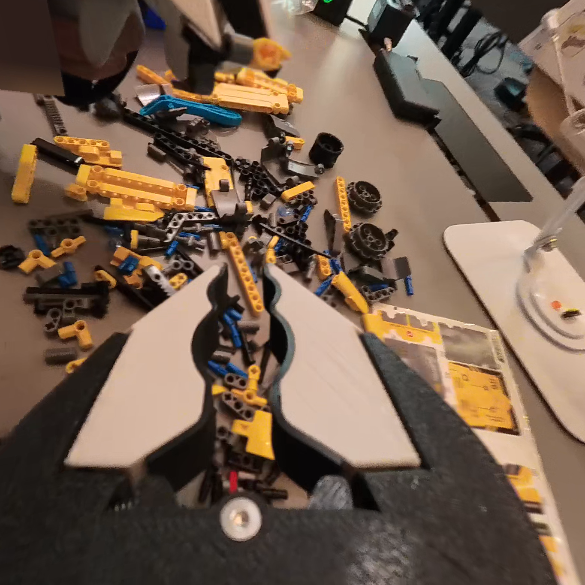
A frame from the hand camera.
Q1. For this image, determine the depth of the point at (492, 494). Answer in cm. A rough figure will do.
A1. Approx. 6 cm

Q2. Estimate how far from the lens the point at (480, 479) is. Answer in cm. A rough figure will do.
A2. Approx. 7 cm

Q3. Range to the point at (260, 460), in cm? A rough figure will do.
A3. Approx. 20 cm

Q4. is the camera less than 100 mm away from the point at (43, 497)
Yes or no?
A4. Yes

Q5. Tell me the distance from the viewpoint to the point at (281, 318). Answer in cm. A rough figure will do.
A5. Approx. 10 cm

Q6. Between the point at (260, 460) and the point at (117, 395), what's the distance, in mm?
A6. Approx. 147 mm

